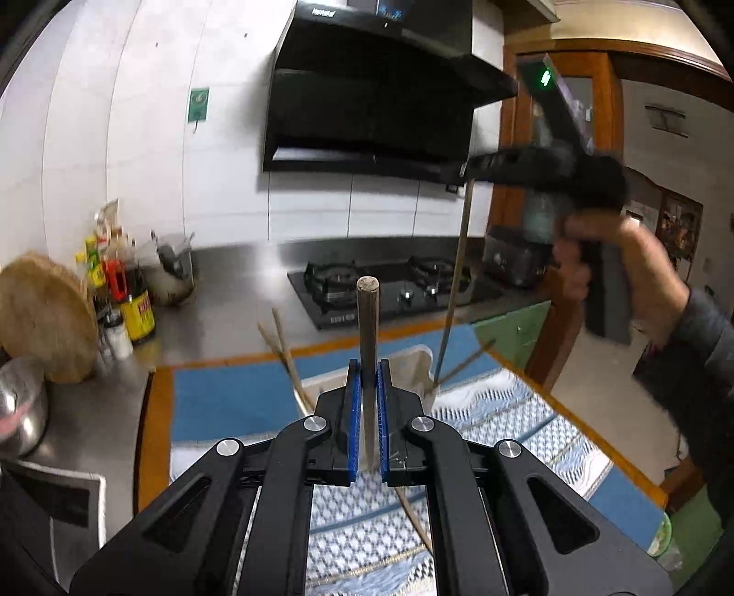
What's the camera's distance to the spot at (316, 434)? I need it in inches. 3.0 in
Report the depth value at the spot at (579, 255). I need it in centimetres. 16.2 cm
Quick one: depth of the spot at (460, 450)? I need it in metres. 0.068 m
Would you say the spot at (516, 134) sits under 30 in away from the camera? no
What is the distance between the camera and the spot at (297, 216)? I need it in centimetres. 103.6 cm
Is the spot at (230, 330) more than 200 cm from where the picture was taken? no
